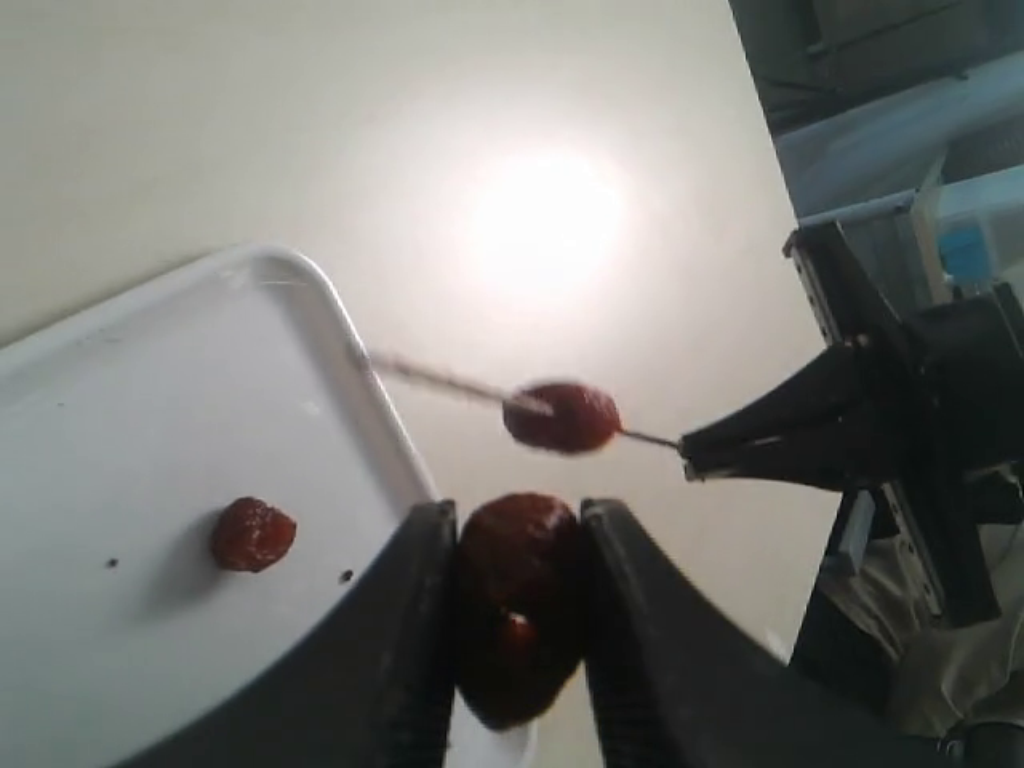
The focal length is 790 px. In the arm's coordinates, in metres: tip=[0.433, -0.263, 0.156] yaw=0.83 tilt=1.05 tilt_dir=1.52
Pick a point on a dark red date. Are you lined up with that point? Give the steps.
Dark red date: at (516, 602)
Going straight down, the gripper lands at: (23, 545)
Offset right in the picture: about -0.016 m (measured in the arm's xy plane; from this camera angle, the point appears right of the landing spot)
Offset up in the picture: about -0.004 m
Picture right, in the arm's axes = (cos(yaw), sin(yaw)) = (cos(0.83), sin(0.83)) = (0.675, 0.738)
Picture up, in the arm's axes = (-sin(yaw), cos(yaw)) = (-0.738, 0.675)
Move = offset right * picture right + offset up * picture up = -0.016 * (0.675, 0.738) + (-0.004) * (-0.738, 0.675) = (-0.008, -0.015) m
Goal = tip + move = (0.433, -0.263) + (-0.008, -0.015) = (0.425, -0.278) m
Length of the move = sqrt((-0.008)^2 + (-0.015)^2) = 0.017 m
Lined up (within 0.02 m)? 0.017 < 0.02, so yes
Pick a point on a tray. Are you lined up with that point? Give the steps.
Tray: at (160, 415)
Going straight down, the gripper lands at: (23, 545)
Offset right in the picture: about 0.036 m
Offset up in the picture: about 0.039 m
Picture right, in the arm's axes = (cos(yaw), sin(yaw)) = (cos(0.83), sin(0.83)) = (0.675, 0.738)
Picture up, in the arm's axes = (-sin(yaw), cos(yaw)) = (-0.738, 0.675)
Move = offset right * picture right + offset up * picture up = 0.036 * (0.675, 0.738) + 0.039 * (-0.738, 0.675) = (-0.004, 0.053) m
Goal = tip + move = (0.433, -0.263) + (-0.004, 0.053) = (0.429, -0.210) m
Length of the move = sqrt((-0.004)^2 + 0.053^2) = 0.053 m
Lined up (within 0.02 m)? 0.053 >= 0.02, so no
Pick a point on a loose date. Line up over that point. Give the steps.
Loose date: at (255, 535)
Going straight down, the gripper lands at: (23, 545)
Offset right in the picture: about 0.060 m
Offset up in the picture: about 0.002 m
Picture right, in the arm's axes = (cos(yaw), sin(yaw)) = (cos(0.83), sin(0.83)) = (0.675, 0.738)
Picture up, in the arm's axes = (-sin(yaw), cos(yaw)) = (-0.738, 0.675)
Move = offset right * picture right + offset up * picture up = 0.060 * (0.675, 0.738) + 0.002 * (-0.738, 0.675) = (0.039, 0.046) m
Goal = tip + move = (0.433, -0.263) + (0.039, 0.046) = (0.472, -0.217) m
Length of the move = sqrt(0.039^2 + 0.046^2) = 0.060 m
Lined up before moving (within 0.02 m)? 0.060 >= 0.02, so no
